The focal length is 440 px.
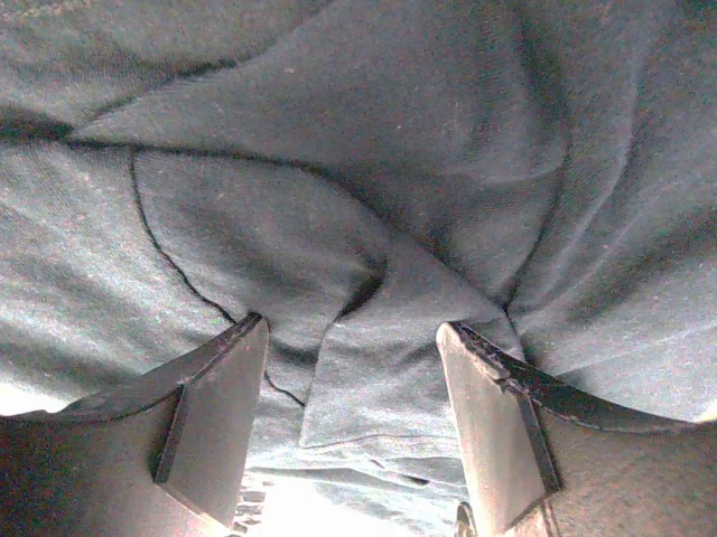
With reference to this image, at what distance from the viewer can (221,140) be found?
101 mm

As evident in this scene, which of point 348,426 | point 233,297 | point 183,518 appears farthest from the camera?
point 348,426

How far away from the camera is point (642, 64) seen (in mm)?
86

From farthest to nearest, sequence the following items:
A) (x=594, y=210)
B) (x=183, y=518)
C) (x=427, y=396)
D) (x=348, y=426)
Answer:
(x=348, y=426) > (x=427, y=396) > (x=594, y=210) > (x=183, y=518)

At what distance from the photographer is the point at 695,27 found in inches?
3.14

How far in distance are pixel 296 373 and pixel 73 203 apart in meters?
0.093

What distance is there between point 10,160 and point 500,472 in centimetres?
13.2

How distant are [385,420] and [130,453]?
0.133m

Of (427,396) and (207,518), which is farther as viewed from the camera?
(427,396)

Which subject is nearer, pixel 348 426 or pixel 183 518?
pixel 183 518

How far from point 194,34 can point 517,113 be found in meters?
0.066

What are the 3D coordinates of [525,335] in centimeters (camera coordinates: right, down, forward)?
(5.7, 2.1, 15.0)

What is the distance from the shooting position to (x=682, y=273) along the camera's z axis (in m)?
0.124

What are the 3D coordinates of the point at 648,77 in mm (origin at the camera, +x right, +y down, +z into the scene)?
(59, -40, 89)

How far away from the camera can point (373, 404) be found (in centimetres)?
17.5

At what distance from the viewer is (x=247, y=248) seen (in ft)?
0.404

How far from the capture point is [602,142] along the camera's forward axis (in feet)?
0.322

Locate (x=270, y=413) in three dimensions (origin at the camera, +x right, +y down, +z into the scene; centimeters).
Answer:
(-4.0, 6.2, 19.2)

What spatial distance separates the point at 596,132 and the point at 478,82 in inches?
1.21

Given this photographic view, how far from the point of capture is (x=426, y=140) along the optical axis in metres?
0.100

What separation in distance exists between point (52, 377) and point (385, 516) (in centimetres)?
35.6

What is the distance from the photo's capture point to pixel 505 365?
3.91 inches

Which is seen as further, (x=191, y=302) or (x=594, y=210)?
(x=191, y=302)
